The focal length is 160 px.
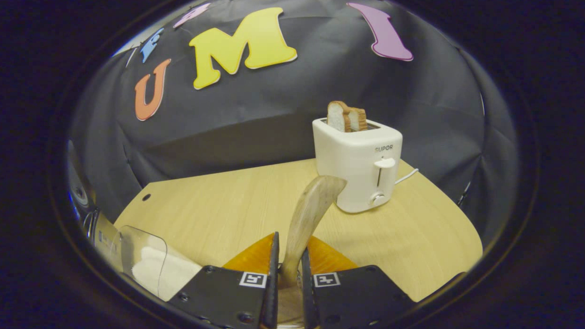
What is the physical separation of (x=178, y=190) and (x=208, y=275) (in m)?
0.51

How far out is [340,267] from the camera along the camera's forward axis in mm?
77

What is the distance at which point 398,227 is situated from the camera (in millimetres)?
201

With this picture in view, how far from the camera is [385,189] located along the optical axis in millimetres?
238

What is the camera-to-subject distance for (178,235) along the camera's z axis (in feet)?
0.77

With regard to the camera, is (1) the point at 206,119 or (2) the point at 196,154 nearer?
(1) the point at 206,119

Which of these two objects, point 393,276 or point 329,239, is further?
point 329,239

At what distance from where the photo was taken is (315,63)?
1.088 feet

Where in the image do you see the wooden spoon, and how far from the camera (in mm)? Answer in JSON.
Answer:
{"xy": [313, 206], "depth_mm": 99}

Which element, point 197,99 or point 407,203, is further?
point 197,99

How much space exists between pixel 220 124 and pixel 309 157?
0.31m

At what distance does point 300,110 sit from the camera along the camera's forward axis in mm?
408

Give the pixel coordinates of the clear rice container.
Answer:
(148, 267)

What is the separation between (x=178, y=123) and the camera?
0.45 metres

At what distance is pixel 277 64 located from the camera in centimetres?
34.7

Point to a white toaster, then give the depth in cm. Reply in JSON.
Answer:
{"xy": [358, 164], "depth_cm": 21.9}

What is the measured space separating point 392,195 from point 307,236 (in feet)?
0.90

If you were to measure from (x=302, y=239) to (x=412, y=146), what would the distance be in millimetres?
541

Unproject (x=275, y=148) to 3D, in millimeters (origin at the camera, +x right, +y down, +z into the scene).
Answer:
(-52, -58, 480)

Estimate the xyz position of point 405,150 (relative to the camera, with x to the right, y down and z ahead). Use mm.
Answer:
(395, -67, 436)
